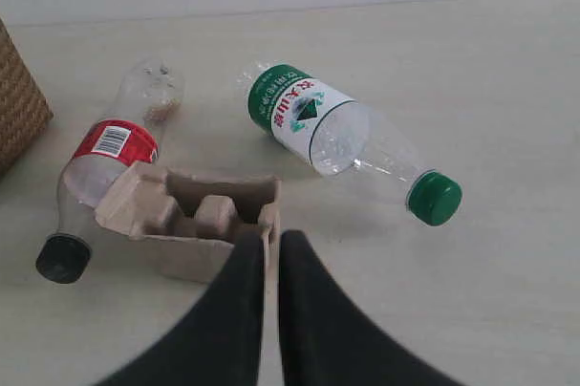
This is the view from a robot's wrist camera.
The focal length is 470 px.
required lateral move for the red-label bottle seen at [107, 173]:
left
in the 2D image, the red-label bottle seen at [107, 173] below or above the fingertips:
above
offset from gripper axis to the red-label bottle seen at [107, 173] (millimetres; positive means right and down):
-121, 76
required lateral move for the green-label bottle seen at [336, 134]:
right
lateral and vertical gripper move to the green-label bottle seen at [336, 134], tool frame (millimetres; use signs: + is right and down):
53, 52
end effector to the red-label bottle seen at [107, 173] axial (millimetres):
223
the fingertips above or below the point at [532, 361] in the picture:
above
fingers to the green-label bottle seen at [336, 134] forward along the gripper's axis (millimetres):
241
